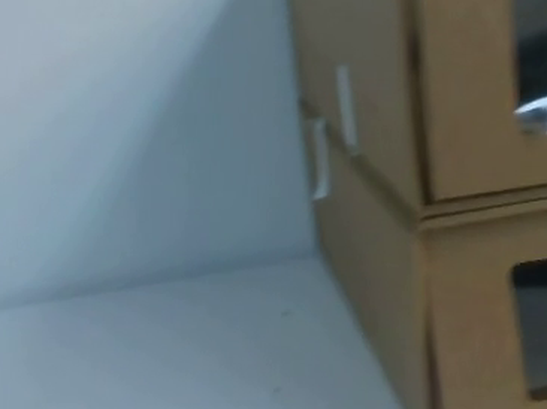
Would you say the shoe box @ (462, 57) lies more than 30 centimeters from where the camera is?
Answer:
Yes
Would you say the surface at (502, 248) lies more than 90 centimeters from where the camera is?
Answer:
No
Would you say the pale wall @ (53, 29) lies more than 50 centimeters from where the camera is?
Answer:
Yes
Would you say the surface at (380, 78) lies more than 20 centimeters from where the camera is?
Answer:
Yes
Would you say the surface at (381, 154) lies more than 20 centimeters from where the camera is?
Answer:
Yes
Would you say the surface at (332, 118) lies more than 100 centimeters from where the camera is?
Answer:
No
